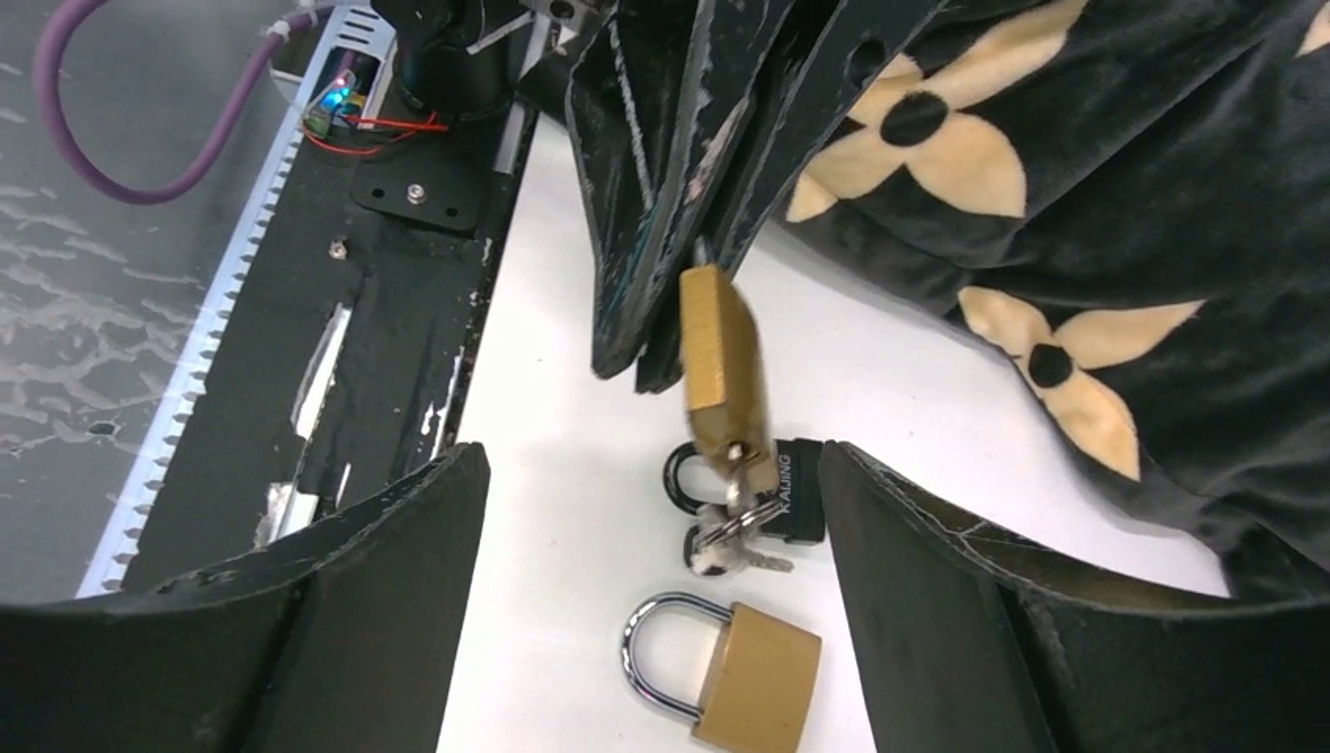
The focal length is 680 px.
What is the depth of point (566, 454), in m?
0.36
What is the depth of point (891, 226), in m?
0.41
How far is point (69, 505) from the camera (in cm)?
29.1
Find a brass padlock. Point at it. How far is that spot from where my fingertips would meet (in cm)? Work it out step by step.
Where the fingertips would meet: at (654, 455), depth ≈ 15.0 cm
Brass padlock: at (750, 714), depth ≈ 32.6 cm
Forward = object depth − fingertip depth = 32.6 − 15.0 = 17.6 cm
Right of the fingertips ≈ 4.4 cm
Down from the fingertips ≈ 14.5 cm
Total distance = √(forward² + right² + down²) = √(17.6² + 4.4² + 14.5²) = 23.2 cm
